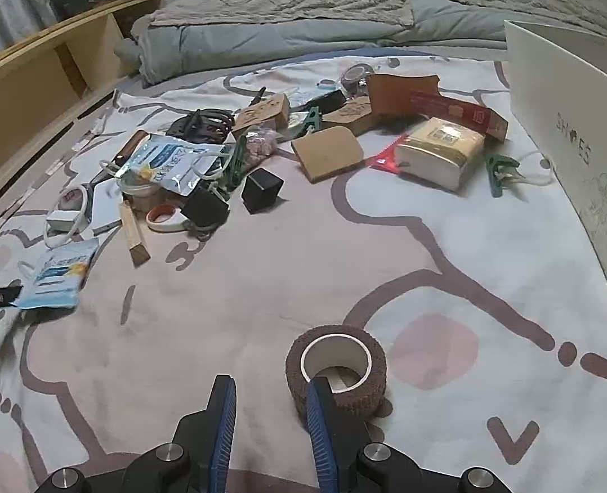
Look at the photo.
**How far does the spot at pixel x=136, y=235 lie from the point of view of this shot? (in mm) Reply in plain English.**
From the viewpoint of this photo, the spot at pixel x=136, y=235 is 259 millimeters away.

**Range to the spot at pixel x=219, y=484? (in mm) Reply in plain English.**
As far as I can tell, the spot at pixel x=219, y=484 is 65 millimeters from the camera.

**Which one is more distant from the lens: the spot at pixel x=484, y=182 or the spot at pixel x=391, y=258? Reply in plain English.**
Comparing the spot at pixel x=484, y=182 with the spot at pixel x=391, y=258, the object at greater depth is the spot at pixel x=484, y=182.

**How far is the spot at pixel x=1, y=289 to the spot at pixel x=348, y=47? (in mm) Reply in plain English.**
The real-world distance between the spot at pixel x=1, y=289 and the spot at pixel x=348, y=47 is approximately 797 millimeters.

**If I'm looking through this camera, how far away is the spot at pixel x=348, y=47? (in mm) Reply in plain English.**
The spot at pixel x=348, y=47 lies at roughly 717 millimeters from the camera.

